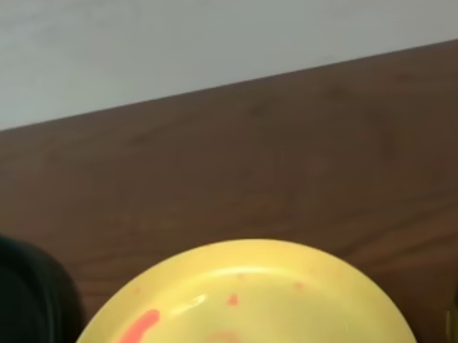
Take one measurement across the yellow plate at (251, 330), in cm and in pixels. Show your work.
True size ≈ 18.0 cm
Edge pixels: (85, 328), (408, 328)
Apparent size = 408 − 85 = 323 px
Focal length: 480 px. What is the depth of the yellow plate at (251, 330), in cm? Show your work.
Distance from the camera = focal length × true size ÷ apparent size = 480 × 18.0 ÷ 323 = 26.7 cm
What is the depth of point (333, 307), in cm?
27.6
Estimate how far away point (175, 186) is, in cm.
44.4
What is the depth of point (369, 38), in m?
0.578
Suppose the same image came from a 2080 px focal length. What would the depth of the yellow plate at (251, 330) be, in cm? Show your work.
Distance from the camera = focal length × true size ÷ apparent size = 2080 × 18.0 ÷ 323 = 115.9 cm
